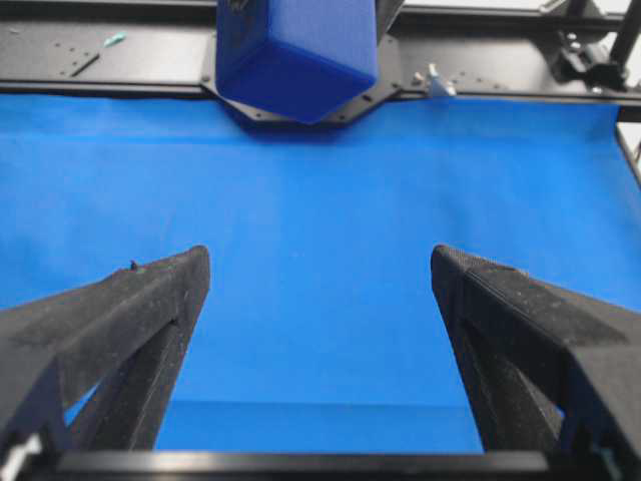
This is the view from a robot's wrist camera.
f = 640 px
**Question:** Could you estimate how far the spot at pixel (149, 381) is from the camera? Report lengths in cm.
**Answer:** About 13.3 cm from the camera.

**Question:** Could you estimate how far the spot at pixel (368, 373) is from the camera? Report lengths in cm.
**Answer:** About 45.8 cm from the camera.

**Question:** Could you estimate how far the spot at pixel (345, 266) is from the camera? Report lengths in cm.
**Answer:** About 51.7 cm from the camera.

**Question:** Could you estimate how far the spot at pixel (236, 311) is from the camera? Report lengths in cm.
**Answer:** About 48.7 cm from the camera.

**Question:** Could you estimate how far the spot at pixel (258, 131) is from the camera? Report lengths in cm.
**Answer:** About 60.5 cm from the camera.

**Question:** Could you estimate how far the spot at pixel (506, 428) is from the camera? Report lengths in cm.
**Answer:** About 12.4 cm from the camera.

